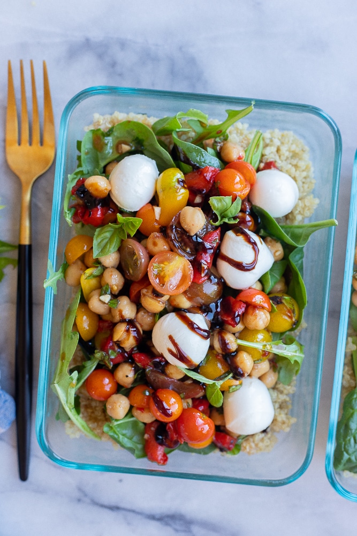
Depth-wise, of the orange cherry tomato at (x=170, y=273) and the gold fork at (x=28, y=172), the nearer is the orange cherry tomato.
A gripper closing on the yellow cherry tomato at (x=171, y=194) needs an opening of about 0.6 inches.
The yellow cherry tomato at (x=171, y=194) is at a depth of 13.9 inches.
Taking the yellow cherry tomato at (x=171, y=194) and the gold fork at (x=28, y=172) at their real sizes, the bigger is the gold fork.
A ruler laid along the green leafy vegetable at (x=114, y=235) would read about 1.1 inches.
